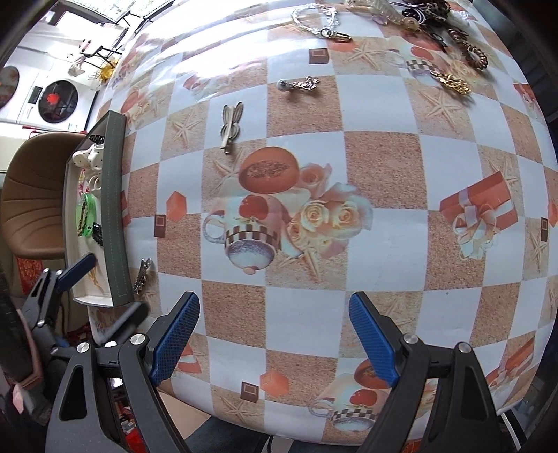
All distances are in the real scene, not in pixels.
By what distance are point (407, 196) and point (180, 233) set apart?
210 mm

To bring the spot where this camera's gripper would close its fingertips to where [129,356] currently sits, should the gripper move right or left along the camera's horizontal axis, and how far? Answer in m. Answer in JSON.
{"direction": "left", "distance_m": 0.054}

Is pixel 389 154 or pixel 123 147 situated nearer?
pixel 389 154

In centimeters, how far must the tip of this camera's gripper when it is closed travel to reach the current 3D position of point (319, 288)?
4.9

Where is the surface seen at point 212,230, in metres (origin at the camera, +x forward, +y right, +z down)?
(0.192, -0.056, -0.007)

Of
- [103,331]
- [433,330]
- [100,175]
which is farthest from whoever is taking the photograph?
[103,331]

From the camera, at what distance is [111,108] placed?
0.871 ft

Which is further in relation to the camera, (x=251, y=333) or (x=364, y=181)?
(x=251, y=333)

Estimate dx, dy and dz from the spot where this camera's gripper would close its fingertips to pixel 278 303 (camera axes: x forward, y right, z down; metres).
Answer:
(0.045, 0.003, 0.018)

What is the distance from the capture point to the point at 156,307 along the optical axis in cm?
22.3

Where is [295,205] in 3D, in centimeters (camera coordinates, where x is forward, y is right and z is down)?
(16.7, 1.7, -2.6)

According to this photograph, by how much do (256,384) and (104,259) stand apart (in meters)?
0.285

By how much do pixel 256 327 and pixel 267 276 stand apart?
0.050 m

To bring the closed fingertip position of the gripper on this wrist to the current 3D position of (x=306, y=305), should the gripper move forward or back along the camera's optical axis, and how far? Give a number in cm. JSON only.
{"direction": "forward", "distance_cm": 3.8}

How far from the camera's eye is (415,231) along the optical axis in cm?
13.8

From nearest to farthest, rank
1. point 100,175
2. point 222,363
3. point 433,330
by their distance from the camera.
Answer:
point 433,330, point 222,363, point 100,175

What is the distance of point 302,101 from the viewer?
16.1cm

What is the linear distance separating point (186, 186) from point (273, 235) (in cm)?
10.5

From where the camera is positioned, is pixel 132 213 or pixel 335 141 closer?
pixel 335 141

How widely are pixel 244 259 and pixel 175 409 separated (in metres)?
0.242

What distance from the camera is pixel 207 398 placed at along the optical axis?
199 millimetres

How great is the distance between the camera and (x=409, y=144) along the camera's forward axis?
0.135m

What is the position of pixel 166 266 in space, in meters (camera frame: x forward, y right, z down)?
(0.214, -0.118, 0.031)

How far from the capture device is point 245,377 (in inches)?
7.30

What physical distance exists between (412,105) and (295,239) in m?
0.160

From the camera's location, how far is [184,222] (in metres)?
0.203

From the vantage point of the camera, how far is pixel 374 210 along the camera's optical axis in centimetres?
14.8
